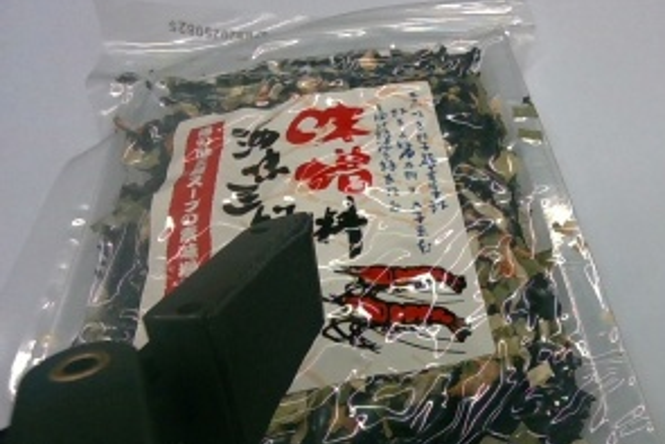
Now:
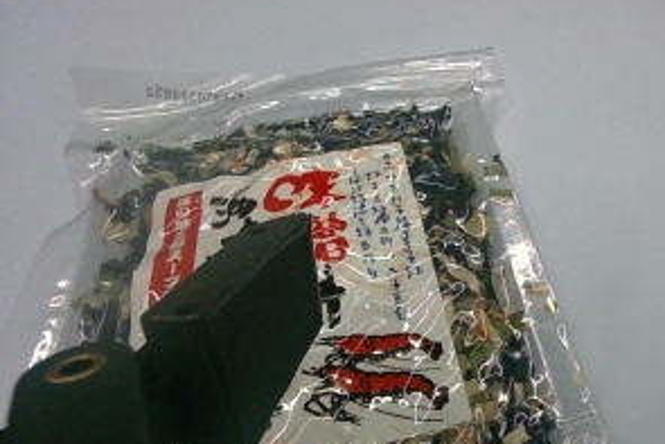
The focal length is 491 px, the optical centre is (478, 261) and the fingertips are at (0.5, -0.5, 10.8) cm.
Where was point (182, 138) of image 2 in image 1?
[204, 72]
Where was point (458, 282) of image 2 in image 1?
[484, 219]
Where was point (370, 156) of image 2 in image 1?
[396, 93]
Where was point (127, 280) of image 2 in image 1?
[146, 203]
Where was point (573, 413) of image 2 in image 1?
[600, 351]
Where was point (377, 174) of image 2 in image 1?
[403, 111]
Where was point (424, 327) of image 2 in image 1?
[449, 261]
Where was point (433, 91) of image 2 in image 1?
[462, 33]
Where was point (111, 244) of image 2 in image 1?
[131, 169]
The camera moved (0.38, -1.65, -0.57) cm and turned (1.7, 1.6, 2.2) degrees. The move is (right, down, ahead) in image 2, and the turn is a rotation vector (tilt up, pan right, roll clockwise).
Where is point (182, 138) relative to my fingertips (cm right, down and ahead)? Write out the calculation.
In image 1: (204, 72)
Lens distortion: small
With the camera's turn undone = (204, 72) rotated by (-1.7, -1.6, -2.2) degrees = (182, 97)
Disparity in y = 97 − 138 = -41 px
Pixels from centre = 97 − 261 = -164 px
Depth = (focal length × move down − pixels from centre × move ahead) / disparity = (491 × (-1.65) − (-164) × (-0.57)) / (-41) = (-810.15 − 93.48) / (-41) = -903.63 / (-41) = 22.0 cm
Right of the camera ≈ -13.4 cm
Down from the camera ≈ -5.6 cm
From the fingertips = (right, down, depth) − fingertips = (-13.4, -5.6, 22.0) − (0.5, -0.5, 10.8) = (-13.9, -5.1, 11.2) cm
Is that point where the fingertips would close? no
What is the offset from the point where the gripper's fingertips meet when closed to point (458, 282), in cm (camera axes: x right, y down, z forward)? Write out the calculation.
In image 1: (484, 219)
Lens distortion: small
With the camera's turn undone = (484, 219) rotated by (-1.7, -1.6, -2.2) degrees = (469, 234)
Disparity in y = 234 − 282 = -48 px
Pixels from centre = 234 − 261 = -27 px
Depth = (focal length × move down − pixels from centre × move ahead) / disparity = (491 × (-1.65) − (-27) × (-0.57)) / (-48) = (-810.15 − 15.39) / (-48) = -825.54 / (-48) = 17.2 cm
Right of the camera = (x − centre x) × depth / focal length = (458 − 478) × 17.2 / 491 = -0.7 cm
Down from the camera = (y − centre y) × depth / focal length = (282 − 261) × 17.2 / 491 = 0.7 cm
From the fingertips = (right, down, depth) − fingertips = (-0.7, 0.7, 17.2) − (0.5, -0.5, 10.8) = (-1.2, 1.2, 6.4) cm
Is that point where the fingertips would close? no
